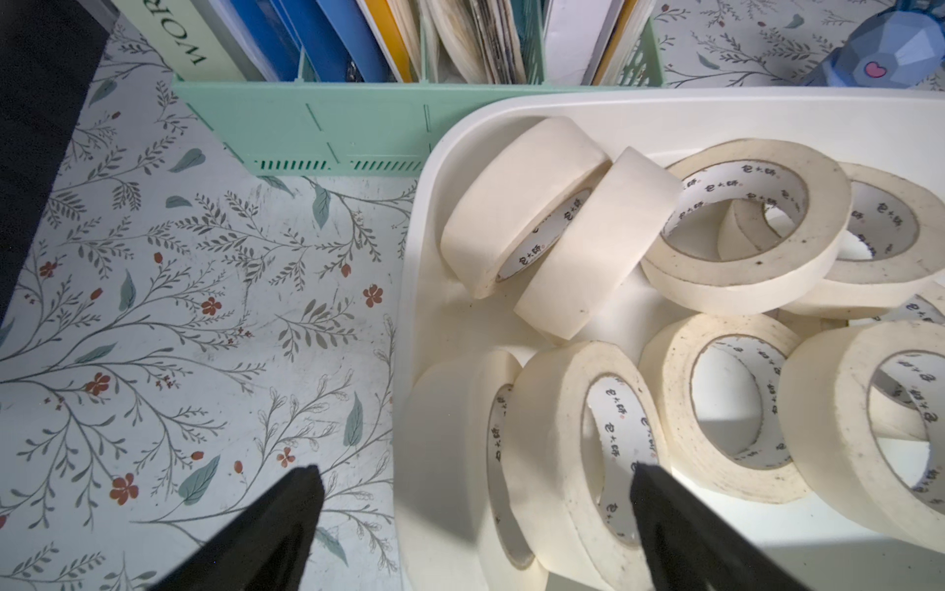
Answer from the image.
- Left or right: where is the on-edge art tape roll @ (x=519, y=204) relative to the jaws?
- Right.
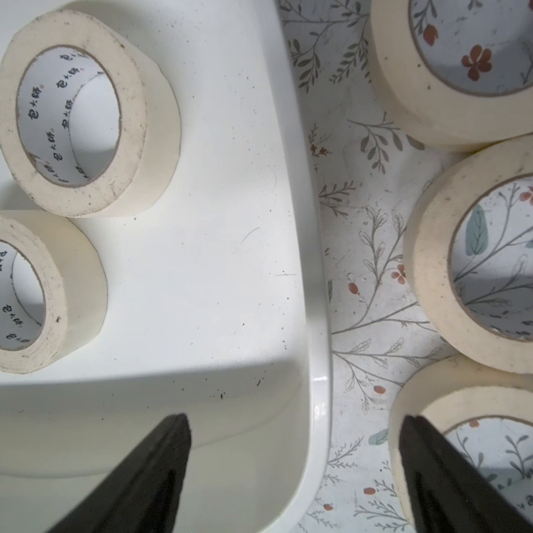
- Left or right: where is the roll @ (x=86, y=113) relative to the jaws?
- Left.
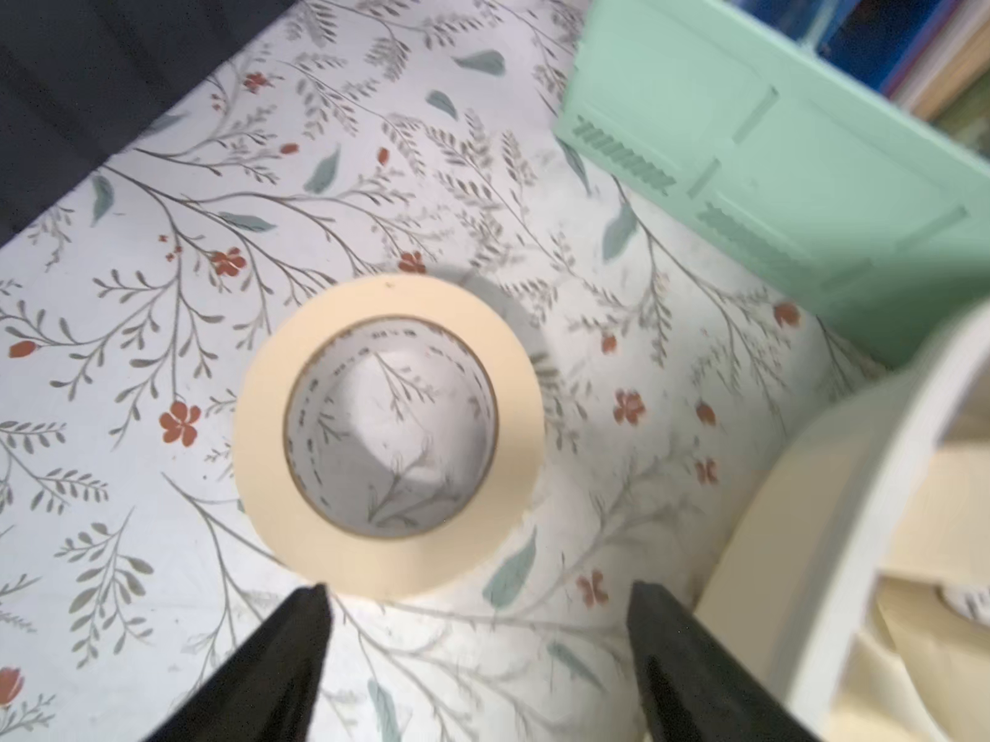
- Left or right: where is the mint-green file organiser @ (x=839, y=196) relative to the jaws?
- Right.
